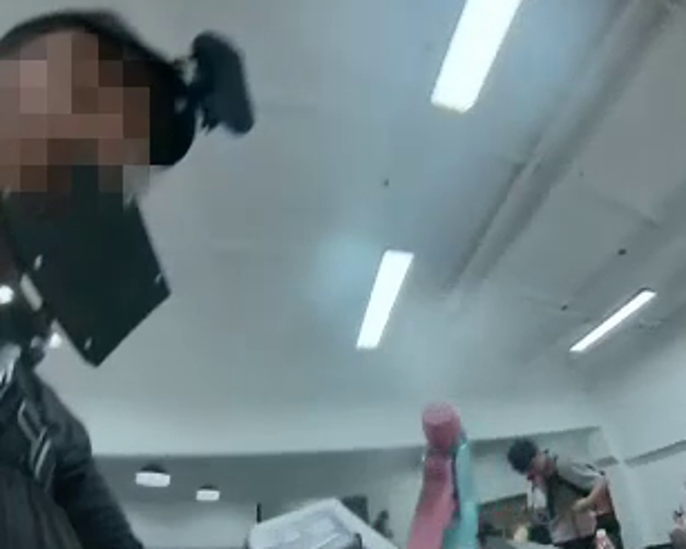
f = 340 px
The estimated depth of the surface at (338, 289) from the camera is 4.13 meters.
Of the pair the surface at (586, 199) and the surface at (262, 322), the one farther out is the surface at (262, 322).
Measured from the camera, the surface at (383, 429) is 4.05 meters away.
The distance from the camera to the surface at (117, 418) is 3.77 meters.
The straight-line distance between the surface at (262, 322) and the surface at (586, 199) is 4.07 meters.
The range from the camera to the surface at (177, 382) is 4.15 meters.
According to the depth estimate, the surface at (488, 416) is 4.27 meters from the camera.
